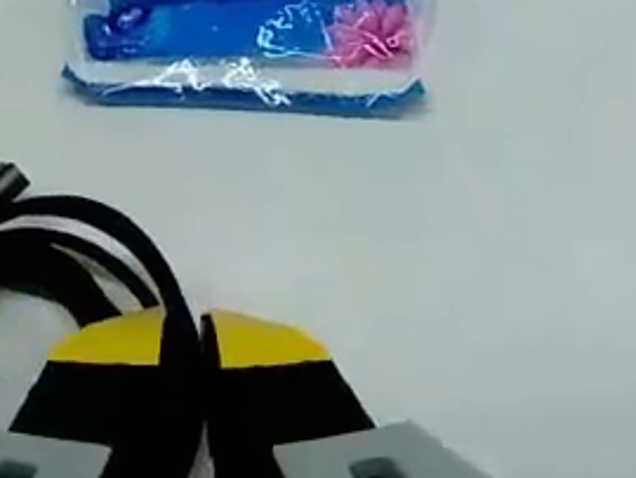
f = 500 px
What's the depth of point (236, 323) in this frame?
Answer:
about 10.7 centimetres
How much distance lies between point (67, 55) and point (236, 323), point to point?
Answer:
about 12.9 centimetres
Who's closer to the camera, point (601, 3) or point (286, 295)?
Answer:
point (286, 295)
Compute the depth of point (526, 52) in camera coordinates.
Answer:
about 16.9 centimetres
